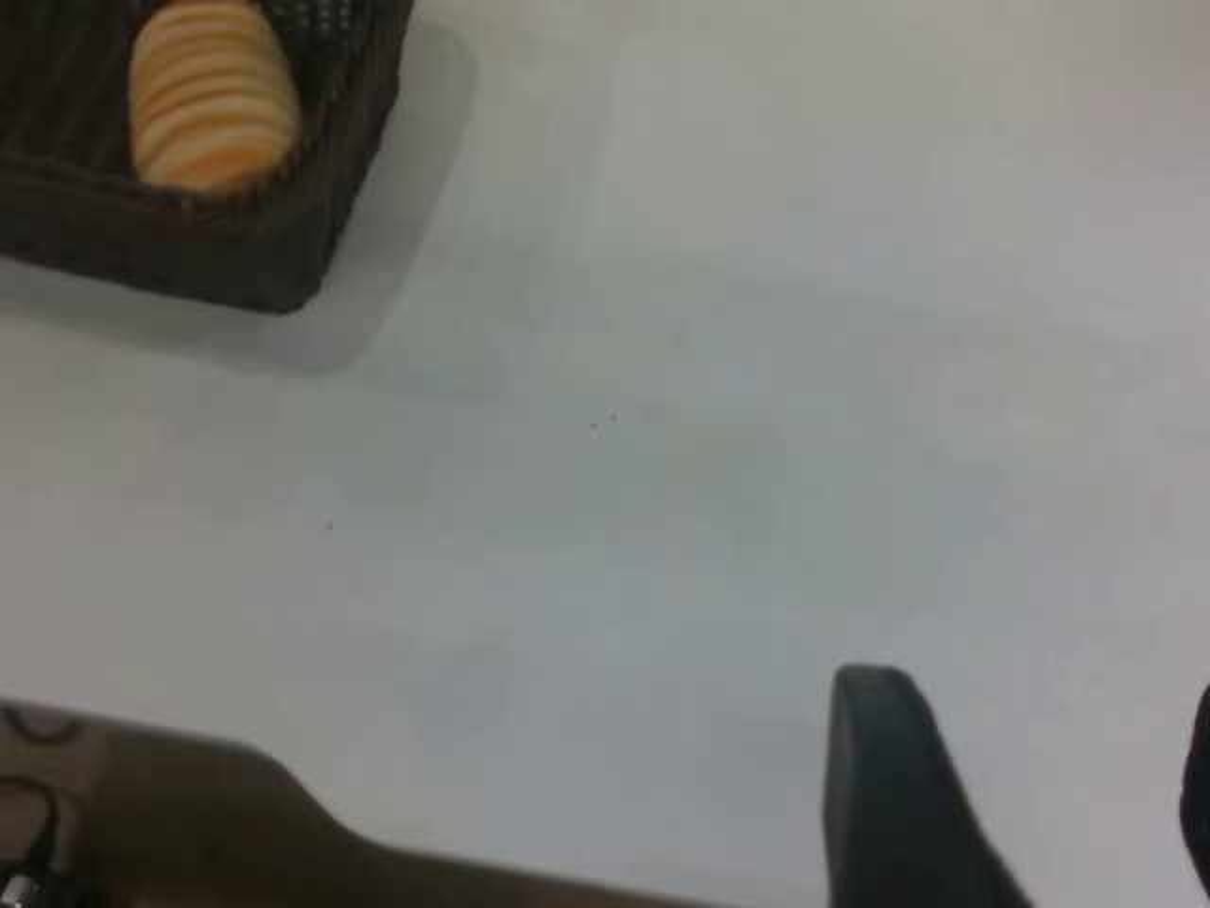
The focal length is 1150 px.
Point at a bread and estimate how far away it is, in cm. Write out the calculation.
Pixel: (212, 95)
Endpoints: (129, 97), (297, 97)
Size in the image = 297 - 129 = 168 px
True size ≈ 6.5 cm
Distance = focal length * true size / size in the image = 1150 * 6.5 / 168 = 44.5 cm
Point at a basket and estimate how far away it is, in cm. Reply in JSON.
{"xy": [246, 237], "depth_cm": 40.2}
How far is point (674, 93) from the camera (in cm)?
54.5
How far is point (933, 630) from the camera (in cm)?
43.8
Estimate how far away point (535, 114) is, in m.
0.538
